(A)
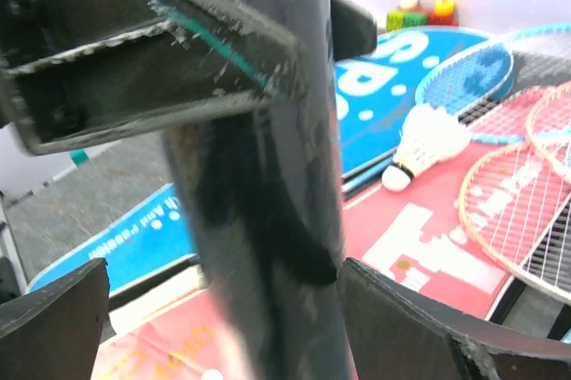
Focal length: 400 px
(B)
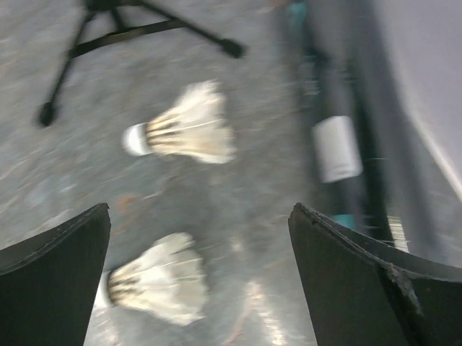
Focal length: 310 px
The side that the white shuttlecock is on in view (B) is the left.
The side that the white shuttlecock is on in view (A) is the right.
